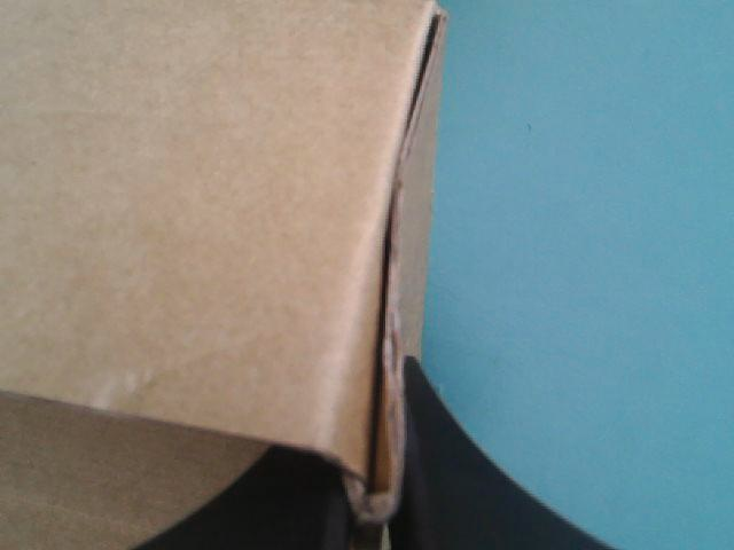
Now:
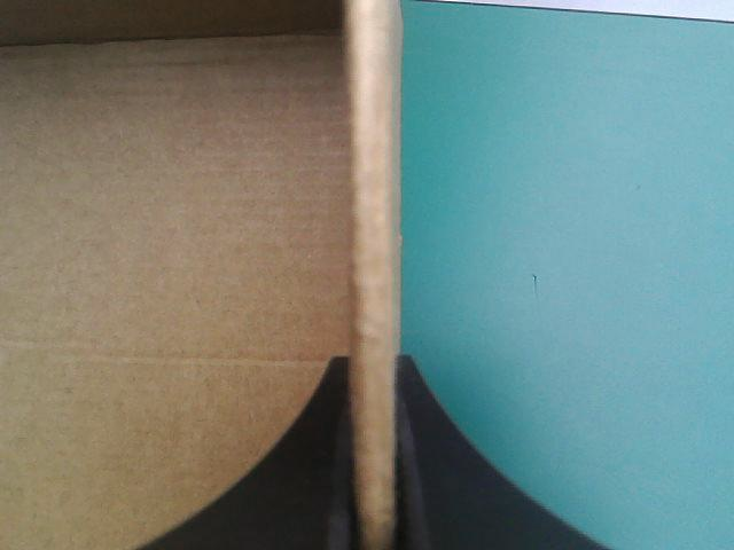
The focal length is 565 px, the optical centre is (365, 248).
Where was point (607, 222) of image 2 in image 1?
[609, 80]
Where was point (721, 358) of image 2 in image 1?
[688, 226]
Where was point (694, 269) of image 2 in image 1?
[681, 140]
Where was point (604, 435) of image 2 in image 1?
[568, 285]
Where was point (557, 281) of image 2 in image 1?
[550, 134]
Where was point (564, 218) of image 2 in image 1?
[569, 69]
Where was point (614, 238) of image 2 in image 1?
[613, 98]
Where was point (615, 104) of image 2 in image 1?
out of view
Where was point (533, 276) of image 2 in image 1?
[527, 126]
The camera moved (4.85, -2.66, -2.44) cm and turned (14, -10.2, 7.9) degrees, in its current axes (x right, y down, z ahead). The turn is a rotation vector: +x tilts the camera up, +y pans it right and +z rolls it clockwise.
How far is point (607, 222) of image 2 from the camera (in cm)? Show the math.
Match in image 1: (609, 80)
Lens distortion: small
With the camera's turn undone = (609, 80) rotated by (-14, 10.2, -7.9) degrees = (705, 174)
Disparity in x = 705 - 607 = 98 px
Pixels from centre = 705 - 365 = 340 px
Depth = (focal length * move right - pixels from centre * move ahead) / disparity = (565 * 4.85 - 340 * (-2.44)) / 98 = (2740.25 - (-829.6)) / 98 = 3569.85 / 98 = 36.4 cm
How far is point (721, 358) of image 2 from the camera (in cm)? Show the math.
Match in image 1: (688, 226)
Lens distortion: small
With the camera's turn undone = (688, 226) rotated by (-14, 10.2, -7.9) degrees = (846, 313)
Disparity in x = 846 - 721 = 125 px
Pixels from centre = 846 - 365 = 481 px
Depth = (focal length * move right - pixels from centre * move ahead) / disparity = (565 * 4.85 - 481 * (-2.44)) / 125 = (2740.25 - (-1173.64)) / 125 = 3913.89 / 125 = 31.3 cm
